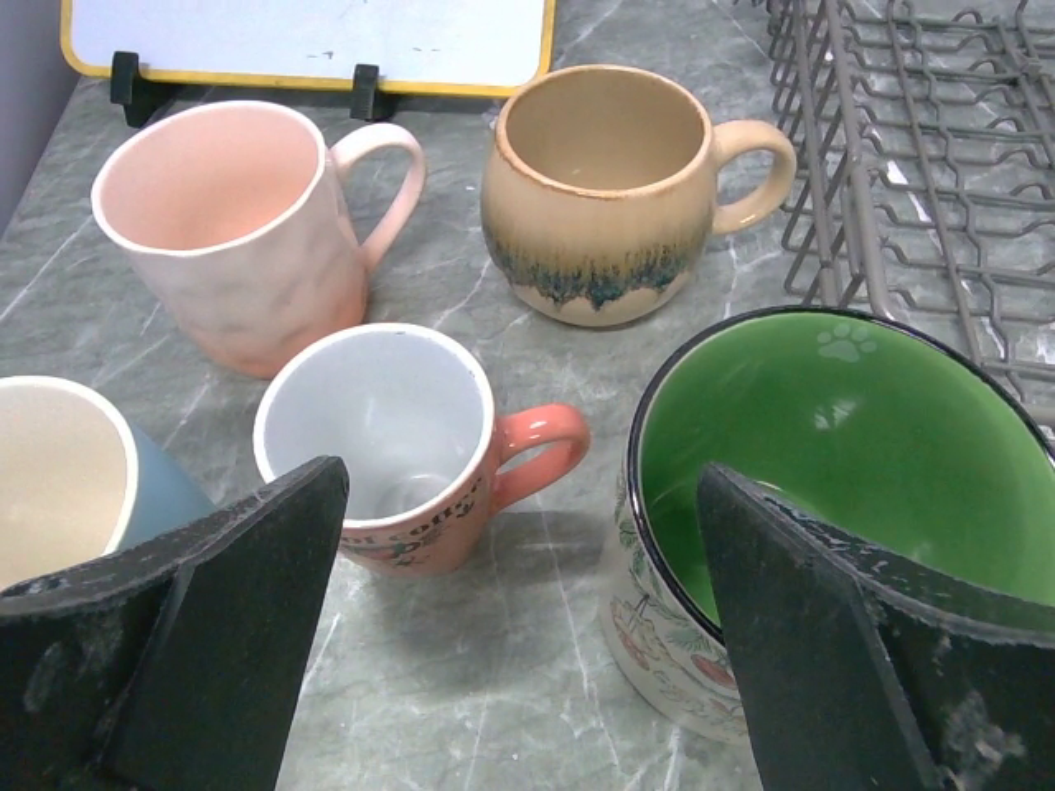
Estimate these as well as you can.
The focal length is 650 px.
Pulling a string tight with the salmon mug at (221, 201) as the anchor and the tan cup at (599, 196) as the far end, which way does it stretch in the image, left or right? right
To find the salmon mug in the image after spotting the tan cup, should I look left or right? left
